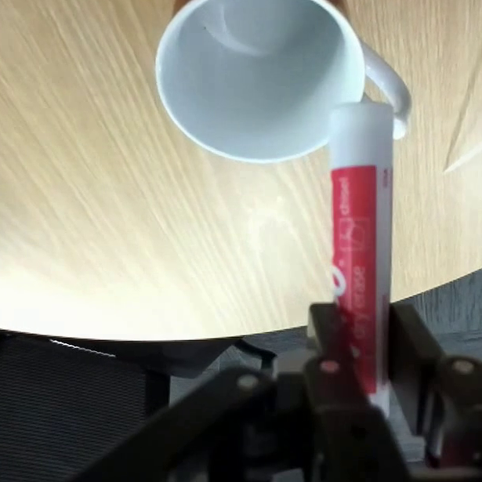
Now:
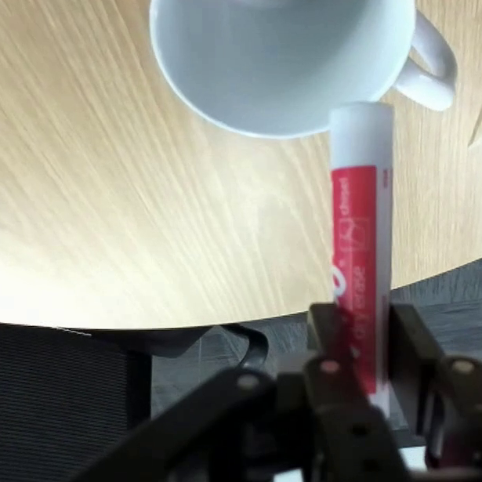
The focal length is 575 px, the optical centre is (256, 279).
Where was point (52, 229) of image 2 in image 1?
[78, 246]
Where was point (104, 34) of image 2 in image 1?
[124, 78]
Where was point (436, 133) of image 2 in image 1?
[413, 160]
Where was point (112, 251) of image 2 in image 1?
[130, 266]
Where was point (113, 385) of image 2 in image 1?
[132, 404]
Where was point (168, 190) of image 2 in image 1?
[180, 211]
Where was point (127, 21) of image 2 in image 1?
[143, 68]
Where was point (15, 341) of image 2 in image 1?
[41, 360]
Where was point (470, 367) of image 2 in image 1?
on the gripper
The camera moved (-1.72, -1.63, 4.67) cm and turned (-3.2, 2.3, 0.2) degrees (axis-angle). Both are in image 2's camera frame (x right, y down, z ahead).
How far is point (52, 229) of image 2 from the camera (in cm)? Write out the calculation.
Same point in image 1: (78, 246)
Lens distortion: small
With the camera's turn undone = (78, 246) rotated by (3.2, -2.3, -0.2) degrees = (51, 214)
Parallax in y = 214 - 229 = -15 px
Pixels from centre = 214 - 279 = -65 px
Depth = (focal length * move down - pixels from centre * move ahead) / parallax = (575 * (-1.63) - (-65) * 4.67) / (-15) = (-937.25 - (-303.55)) / (-15) = -633.7 / (-15) = 42.2 cm
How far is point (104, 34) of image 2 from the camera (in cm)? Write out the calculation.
Same point in image 1: (124, 78)
Lens distortion: small
With the camera's turn undone = (124, 78) rotated by (3.2, -2.3, -0.2) degrees = (96, 39)
Parallax in x = 96 - 104 = -8 px, too small to triangulate
Depth by eye: about 28.9 cm
